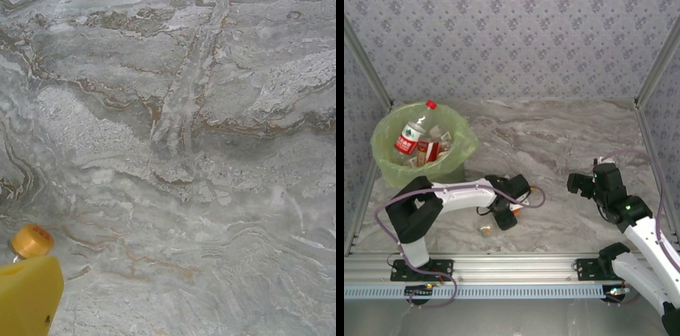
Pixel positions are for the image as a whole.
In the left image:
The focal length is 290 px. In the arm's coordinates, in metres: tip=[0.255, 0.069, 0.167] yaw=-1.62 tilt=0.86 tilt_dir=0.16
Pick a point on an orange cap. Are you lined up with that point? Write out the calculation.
Orange cap: at (32, 242)
Spot straight below the gripper: (248, 273)
Gap right in the image ≈ -0.165 m
Gap up in the image ≈ 0.025 m
Image right, in the arm's axes = (cos(yaw), sin(yaw)) = (cos(-1.62), sin(-1.62)) = (-0.049, -0.999)
Image up, in the arm's axes = (-sin(yaw), cos(yaw)) = (0.999, -0.049)
Move = gap right × image right + gap up × image up = -0.165 × (-0.049, -0.999) + 0.025 × (0.999, -0.049) = (0.033, 0.164) m
Target = tip + move = (0.255, 0.069) + (0.033, 0.164) = (0.288, 0.233) m
Distance to move = √(0.033² + 0.164²) = 0.167 m
Lined up (within 0.02 m)? 0.167 ≥ 0.02, so no
